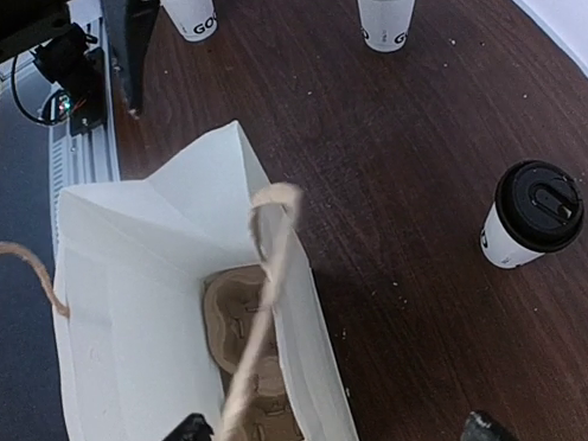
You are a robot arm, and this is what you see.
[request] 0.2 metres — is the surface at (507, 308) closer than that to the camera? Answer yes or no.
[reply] No
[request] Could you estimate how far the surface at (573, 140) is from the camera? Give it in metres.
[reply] Approximately 0.444 metres.
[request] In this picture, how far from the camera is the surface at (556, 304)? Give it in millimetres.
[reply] The depth is 373 millimetres.
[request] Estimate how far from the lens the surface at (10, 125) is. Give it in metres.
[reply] It's roughly 0.630 metres from the lens.
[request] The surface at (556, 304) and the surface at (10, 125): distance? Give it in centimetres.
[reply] Close to 92.0 centimetres.
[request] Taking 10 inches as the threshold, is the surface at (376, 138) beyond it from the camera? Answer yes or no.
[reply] Yes
